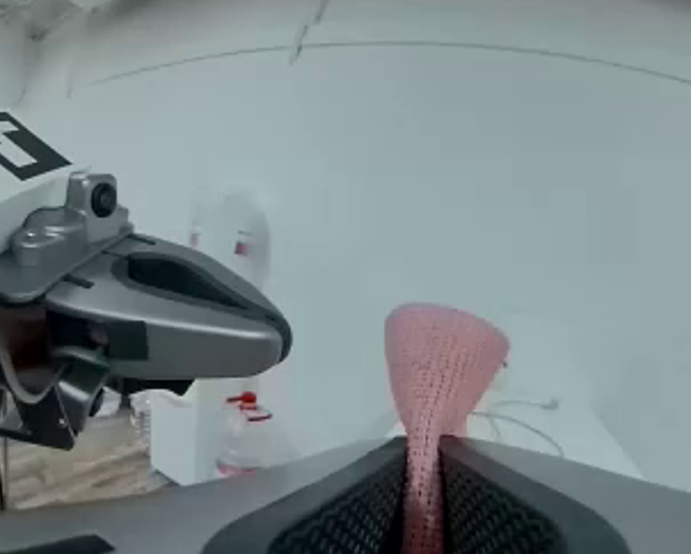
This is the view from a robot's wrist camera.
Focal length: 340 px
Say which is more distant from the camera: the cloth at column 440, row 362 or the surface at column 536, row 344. surface at column 536, row 344
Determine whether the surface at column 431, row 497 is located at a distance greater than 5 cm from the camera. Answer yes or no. yes
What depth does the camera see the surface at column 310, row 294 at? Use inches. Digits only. 62.0
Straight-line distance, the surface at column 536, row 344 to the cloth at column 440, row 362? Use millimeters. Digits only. 1252
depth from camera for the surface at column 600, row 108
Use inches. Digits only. 41.9
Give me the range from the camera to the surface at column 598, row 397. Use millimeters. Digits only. 1038
